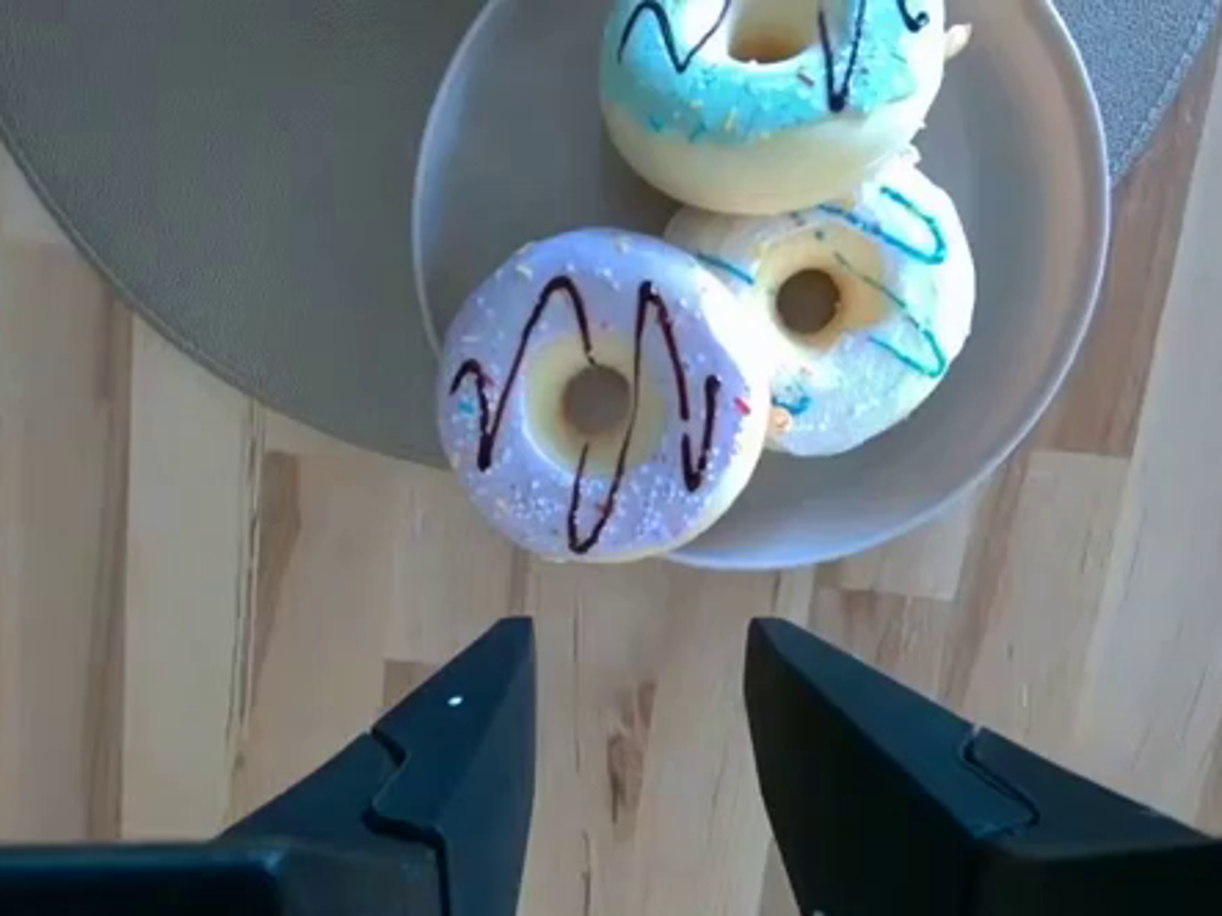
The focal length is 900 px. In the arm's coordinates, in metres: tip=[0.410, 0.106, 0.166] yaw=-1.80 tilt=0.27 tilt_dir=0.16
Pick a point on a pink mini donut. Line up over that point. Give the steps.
Pink mini donut: pixel (599, 473)
Spot straight below the gripper: (656, 527)
Error right in the picture ≈ -0.014 m
Error up in the picture ≈ 0.012 m
Picture right, in the arm's axes = (cos(yaw), sin(yaw)) = (cos(-1.80), sin(-1.80)) = (-0.227, -0.974)
Picture up, in the arm's axes = (-sin(yaw), cos(yaw)) = (0.974, -0.227)
Move = error right × picture right + error up × picture up = -0.014 × (-0.227, -0.974) + 0.012 × (0.974, -0.227) = (0.015, 0.011) m
Target = tip + move = (0.410, 0.106) + (0.015, 0.011) = (0.425, 0.117) m
Length of the move = √(0.015² + 0.011²) = 0.019 m
Lined up already (within 0.02 m)? 0.019 < 0.02, so yes
